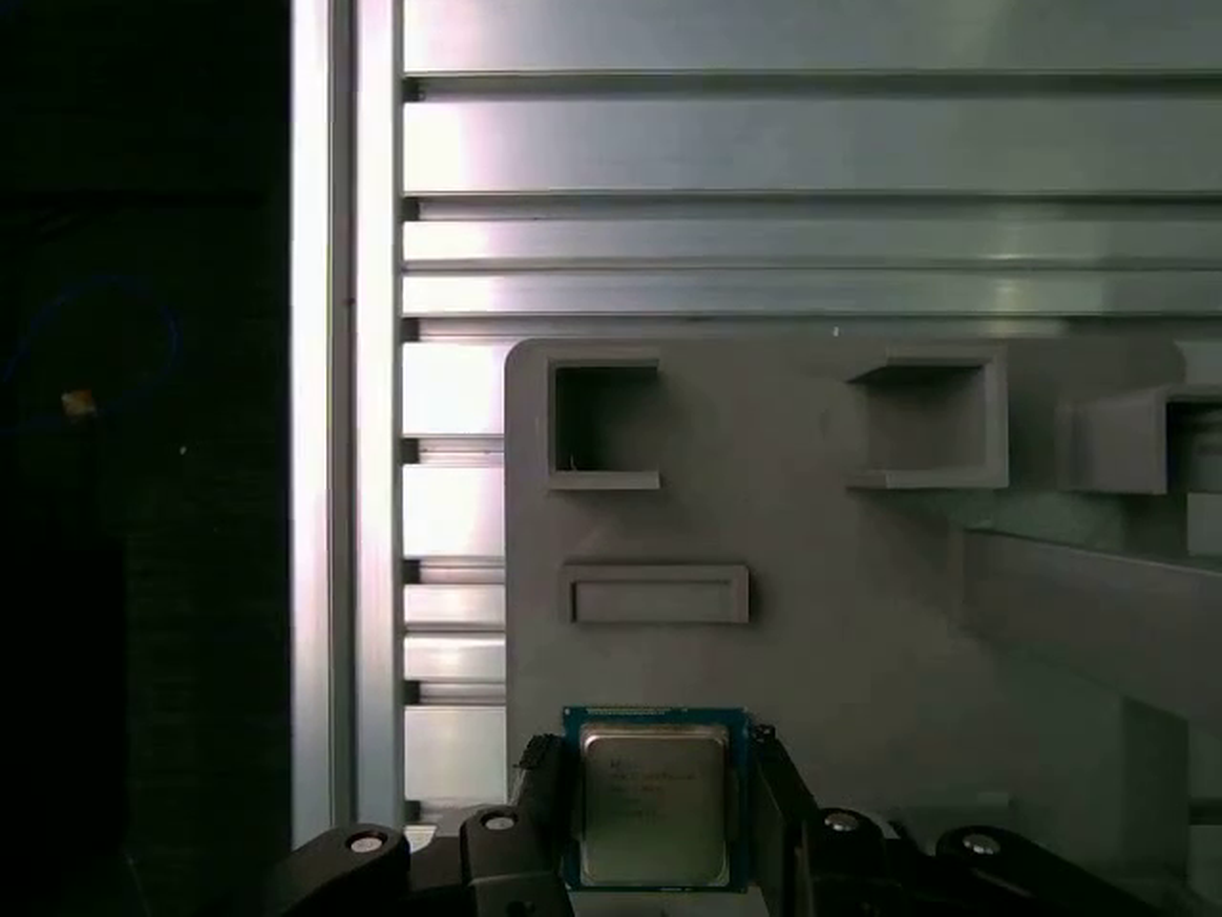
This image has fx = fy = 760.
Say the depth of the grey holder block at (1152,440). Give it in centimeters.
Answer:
Depth: 20.1 centimeters.
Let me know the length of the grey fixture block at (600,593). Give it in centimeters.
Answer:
I'd say 5.6 centimeters.
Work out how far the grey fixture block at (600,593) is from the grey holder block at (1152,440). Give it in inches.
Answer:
Close to 6.2 inches.
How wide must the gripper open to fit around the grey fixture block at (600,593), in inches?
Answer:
It's about 0.7 inches across.
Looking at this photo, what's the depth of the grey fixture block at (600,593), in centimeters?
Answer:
Roughly 23.1 centimeters from the viewpoint.
